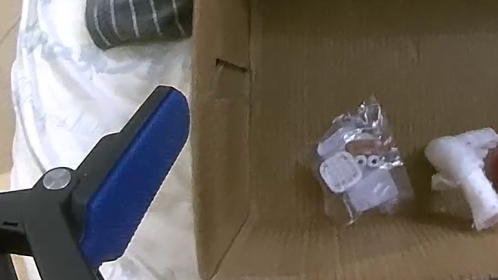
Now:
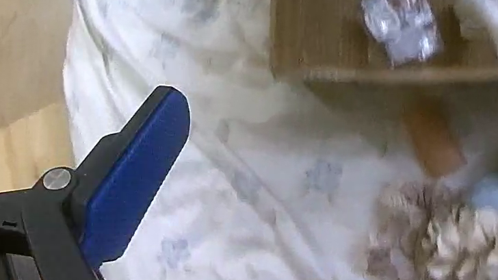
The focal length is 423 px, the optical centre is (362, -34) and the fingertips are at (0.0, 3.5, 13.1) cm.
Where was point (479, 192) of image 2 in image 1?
out of view
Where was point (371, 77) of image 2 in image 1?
[323, 276]
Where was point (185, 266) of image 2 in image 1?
out of view
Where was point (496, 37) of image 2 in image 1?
[472, 203]
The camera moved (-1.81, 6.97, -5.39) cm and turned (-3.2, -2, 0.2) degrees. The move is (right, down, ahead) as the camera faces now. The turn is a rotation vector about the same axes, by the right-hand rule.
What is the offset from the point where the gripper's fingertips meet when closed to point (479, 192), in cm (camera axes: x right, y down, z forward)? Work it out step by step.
Match in image 1: out of view, so can't triangulate
Estimated depth ~ 21.5 cm
Right of the camera ~ 6.8 cm
Down from the camera ~ 13.3 cm
From the fingertips = (right, down, depth) - fingertips = (6.8, 13.3, 21.5) - (0.0, 3.5, 13.1) = (6.8, 9.8, 8.4) cm
Would closing now pinch that exact spot? no
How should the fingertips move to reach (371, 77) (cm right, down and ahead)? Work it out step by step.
Match in image 1: (323, 276)
Lens distortion: too large to triangulate
Estimated depth ~ 19.4 cm
Right of the camera = (x - centre x) * depth / focal length = (371 - 362) * 19.4 / 423 = 0.4 cm
Down from the camera = (y - centre y) * depth / focal length = (77 - (-34)) * 19.4 / 423 = 5.1 cm
From the fingertips = (right, down, depth) - fingertips = (0.4, 5.1, 19.4) - (0.0, 3.5, 13.1) = (0.4, 1.6, 6.3) cm
Would closing now pinch that exact spot? no
